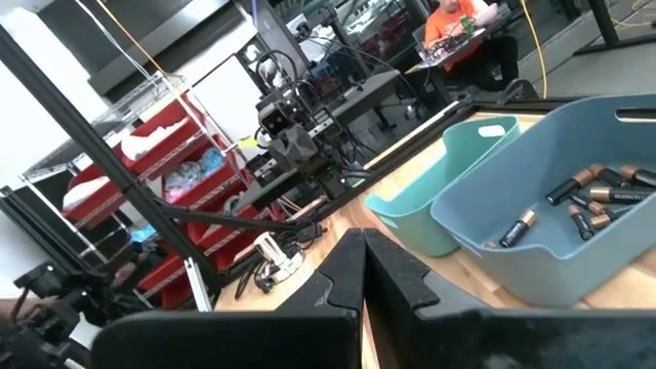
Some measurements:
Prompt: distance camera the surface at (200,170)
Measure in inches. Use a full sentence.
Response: From the viewpoint of this photo, the surface at (200,170) is 96.4in away.

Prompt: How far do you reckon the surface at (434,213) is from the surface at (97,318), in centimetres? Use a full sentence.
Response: The direct distance between the surface at (434,213) and the surface at (97,318) works out to 72.8cm.

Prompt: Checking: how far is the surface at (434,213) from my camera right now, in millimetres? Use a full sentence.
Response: The surface at (434,213) lies at roughly 338mm from the camera.

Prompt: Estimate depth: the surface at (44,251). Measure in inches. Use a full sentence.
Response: The z-distance from the camera to the surface at (44,251) is 96.4in.

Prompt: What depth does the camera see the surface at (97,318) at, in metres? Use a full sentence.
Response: The camera sees the surface at (97,318) at a depth of 0.684m.

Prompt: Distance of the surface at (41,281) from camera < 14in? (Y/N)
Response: N.

